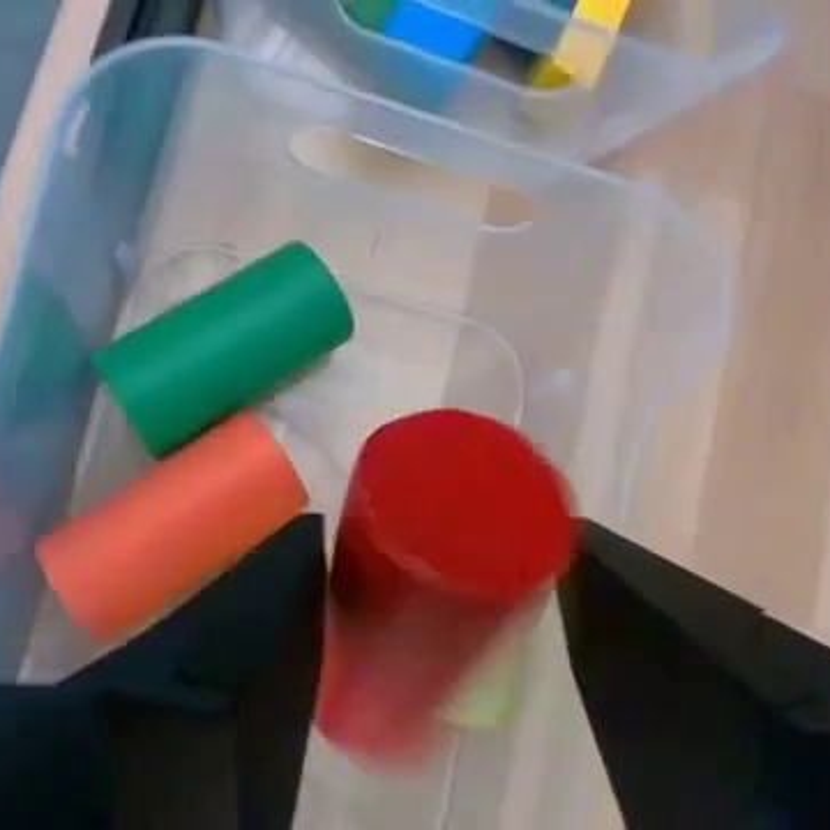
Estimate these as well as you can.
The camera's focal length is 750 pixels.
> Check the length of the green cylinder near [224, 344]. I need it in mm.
60 mm
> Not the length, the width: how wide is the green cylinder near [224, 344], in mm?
30 mm
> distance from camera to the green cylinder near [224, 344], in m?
0.178 m
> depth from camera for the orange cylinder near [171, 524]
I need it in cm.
17.4 cm
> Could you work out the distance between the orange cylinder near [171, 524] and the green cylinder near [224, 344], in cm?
4.4 cm
